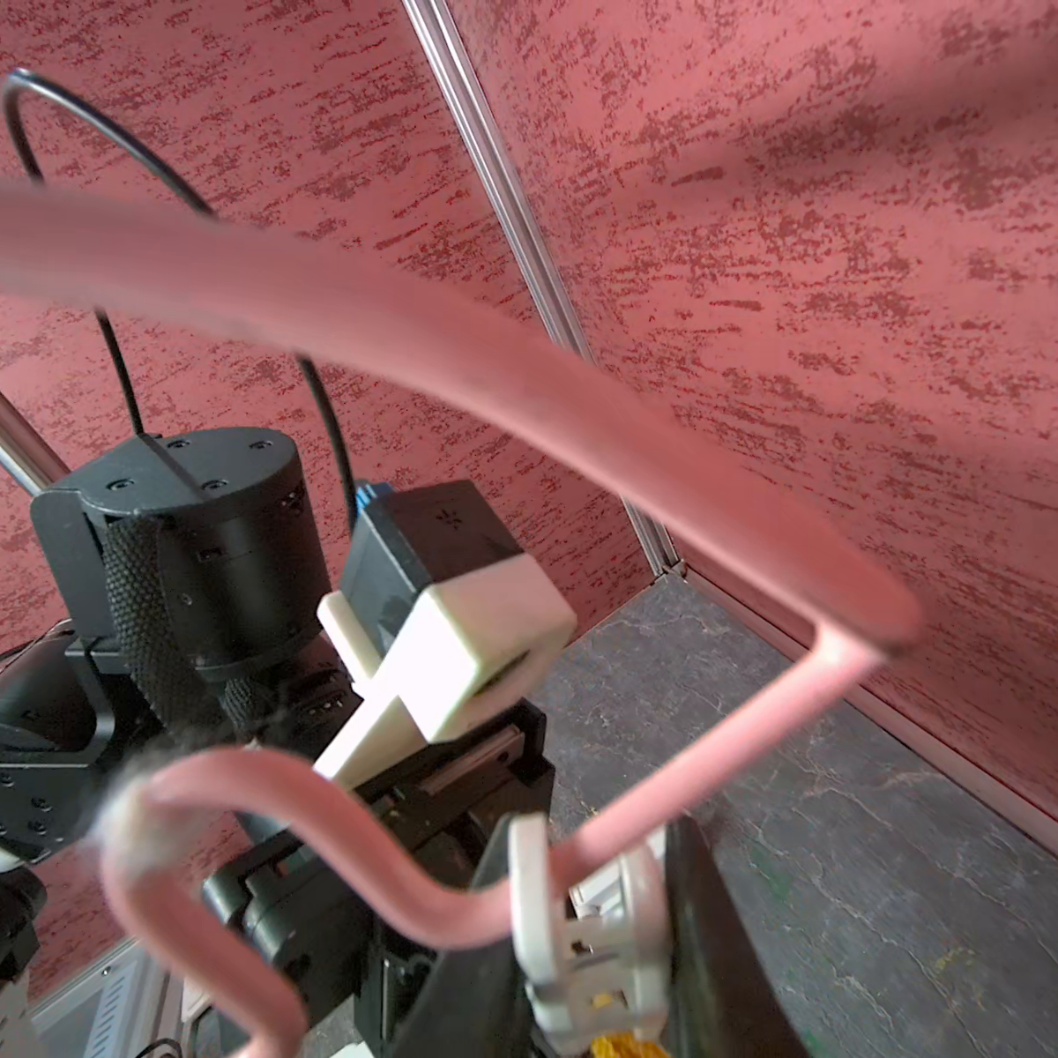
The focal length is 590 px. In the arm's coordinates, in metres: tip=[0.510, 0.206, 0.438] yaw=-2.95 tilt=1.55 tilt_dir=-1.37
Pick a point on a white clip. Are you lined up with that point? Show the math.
White clip: pixel (597, 960)
Where the gripper would land if it went straight down: (606, 855)
Error right in the picture ≈ 0.000 m
Error up in the picture ≈ -0.016 m
Picture right, in the arm's axes = (cos(yaw), sin(yaw)) = (cos(-2.95), sin(-2.95)) = (-0.982, -0.190)
Picture up, in the arm's axes = (-sin(yaw), cos(yaw)) = (0.190, -0.982)
Move = error right * picture right + error up * picture up = 0.000 * (-0.982, -0.190) + (-0.016) * (0.190, -0.982) = (-0.003, 0.016) m
New position = tip + move = (0.510, 0.206) + (-0.003, 0.016) = (0.507, 0.222) m
Length of the move = sqrt((-0.003)^2 + 0.016^2) = 0.016 m
Lined up (within 0.02 m)? 0.016 < 0.02, so yes
